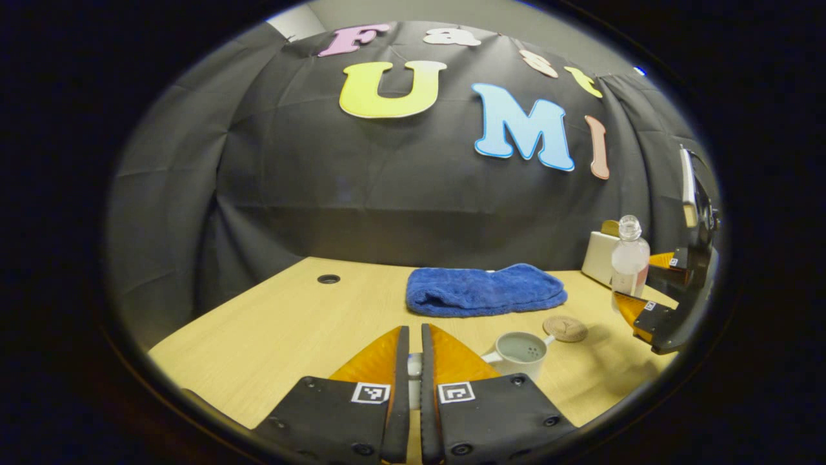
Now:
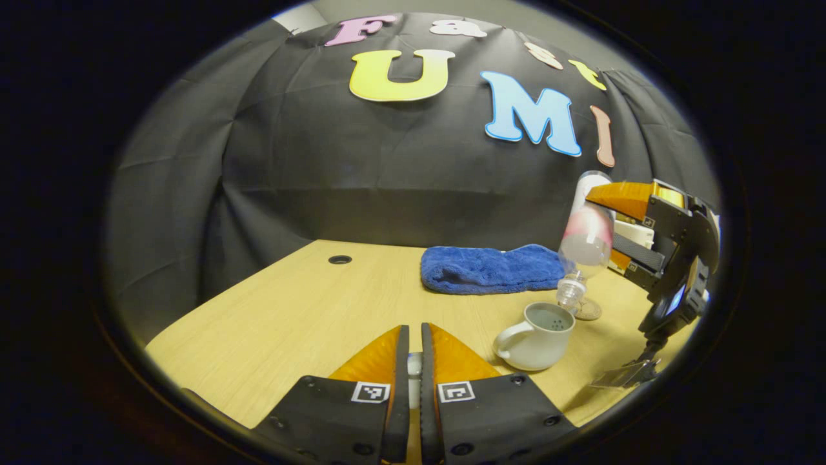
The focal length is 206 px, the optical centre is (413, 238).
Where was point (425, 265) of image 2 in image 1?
[410, 287]
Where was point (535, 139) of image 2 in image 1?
[527, 155]
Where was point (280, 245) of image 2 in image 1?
[272, 262]
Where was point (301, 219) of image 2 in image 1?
[292, 236]
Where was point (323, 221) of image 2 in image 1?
[313, 239]
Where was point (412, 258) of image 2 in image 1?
[399, 279]
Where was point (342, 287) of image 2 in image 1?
[328, 307]
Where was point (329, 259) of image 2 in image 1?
[318, 278]
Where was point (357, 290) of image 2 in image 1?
[343, 311]
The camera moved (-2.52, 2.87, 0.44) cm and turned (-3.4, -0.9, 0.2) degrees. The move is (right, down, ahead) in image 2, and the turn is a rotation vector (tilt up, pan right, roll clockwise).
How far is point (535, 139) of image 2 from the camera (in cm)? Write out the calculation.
In image 1: (527, 155)
Lens distortion: too large to triangulate
Estimated depth ≈ 51.6 cm
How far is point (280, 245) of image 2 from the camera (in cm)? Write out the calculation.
In image 1: (272, 262)
Lens distortion: too large to triangulate
Estimated depth ≈ 60.6 cm
